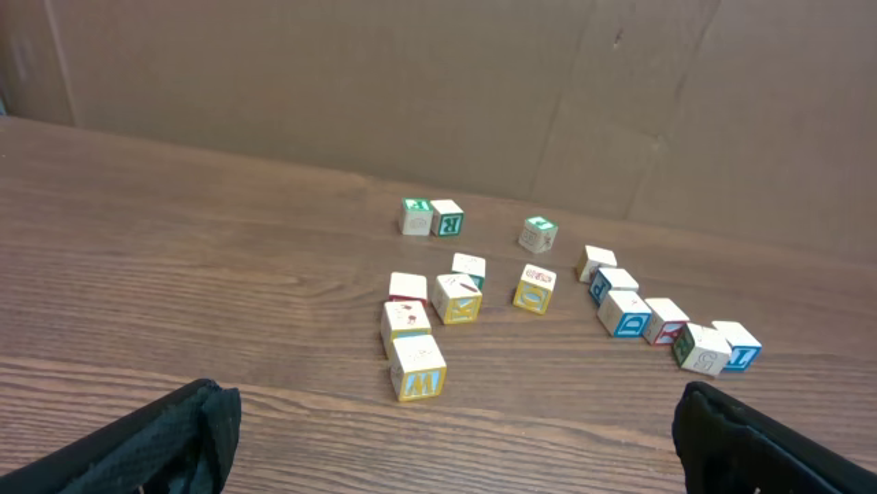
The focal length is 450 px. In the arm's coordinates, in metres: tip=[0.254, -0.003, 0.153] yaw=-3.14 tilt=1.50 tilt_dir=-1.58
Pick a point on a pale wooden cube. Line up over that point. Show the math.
Pale wooden cube: pixel (418, 368)
Going straight down, the gripper lands: below the image
Error right in the image ≈ 0.013 m
Error up in the image ≈ 0.144 m
Image right, in the arm's axes = (cos(yaw), sin(yaw)) = (cos(-3.14), sin(-3.14)) = (-1.000, -0.002)
Image up, in the arm's axes = (-sin(yaw), cos(yaw)) = (0.002, -1.000)
Move = error right * image right + error up * image up = 0.013 * (-1.000, -0.002) + 0.144 * (0.002, -1.000) = (-0.013, -0.144) m
Target = tip + move = (0.254, -0.003) + (-0.013, -0.144) = (0.241, -0.147) m
Length of the move = sqrt((-0.013)^2 + (-0.144)^2) = 0.145 m
Lined up to begin with (within 0.02 m)? 0.145 >= 0.02, so no
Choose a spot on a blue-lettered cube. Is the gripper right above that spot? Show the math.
Blue-lettered cube: pixel (742, 340)
Going straight down, the gripper lands: below the image
Error right in the image ≈ 0.288 m
Error up in the image ≈ 0.221 m
Image right, in the arm's axes = (cos(yaw), sin(yaw)) = (cos(-3.14), sin(-3.14)) = (-1.000, -0.002)
Image up, in the arm's axes = (-sin(yaw), cos(yaw)) = (0.002, -1.000)
Move = error right * image right + error up * image up = 0.288 * (-1.000, -0.002) + 0.221 * (0.002, -1.000) = (-0.288, -0.222) m
Target = tip + move = (0.254, -0.003) + (-0.288, -0.222) = (-0.034, -0.225) m
Length of the move = sqrt((-0.288)^2 + (-0.222)^2) = 0.364 m
Lined up (within 0.02 m)? 0.364 >= 0.02, so no
